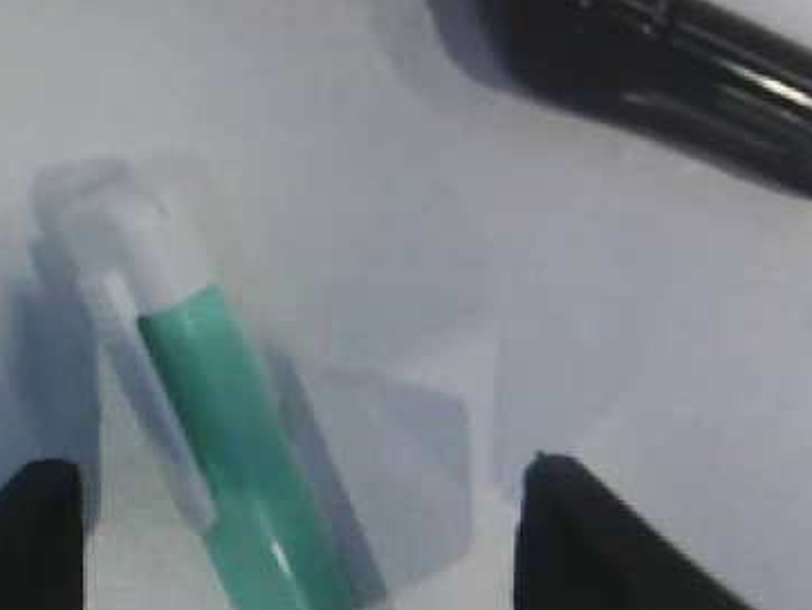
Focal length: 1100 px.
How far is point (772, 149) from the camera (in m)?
0.121
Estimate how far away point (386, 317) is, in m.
0.127
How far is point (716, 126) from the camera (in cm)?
12.0
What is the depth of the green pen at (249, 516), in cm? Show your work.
Real size ≈ 1.3 cm
Endpoints: (202, 537), (308, 490)
Size in the image = √((308 - 202)² + (537 - 490)²) = 116 px
Depth = focal length · real size / size in the image = 1100 · 1.3 / 116 = 12.3 cm
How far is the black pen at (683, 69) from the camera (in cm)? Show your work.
Real size ≈ 1.4 cm
Endpoints: (655, 130), (714, 4)
Size in the image = √((714 - 655)² + (130 - 4)²) = 139 px
Depth = focal length · real size / size in the image = 1100 · 1.4 / 139 = 11.1 cm
